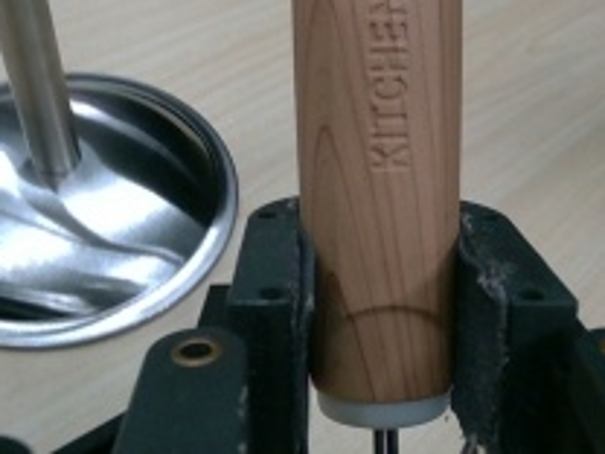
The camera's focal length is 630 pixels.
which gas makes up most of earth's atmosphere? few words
Nitrogen, about 78%
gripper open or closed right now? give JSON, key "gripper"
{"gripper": "closed"}
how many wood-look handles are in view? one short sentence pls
There is one wood-look handle.
Looking at this photo, what's the depth of the steel dish located at [47, 213] in mm?
Depth: 259 millimetres.
Ranking the point at [187, 234] and the point at [600, 245] by distance from the camera, which comes out farther?
The point at [600, 245] lies farther out.
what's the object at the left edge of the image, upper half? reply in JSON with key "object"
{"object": "round shiny metal dish with a metal rod rising from it"}
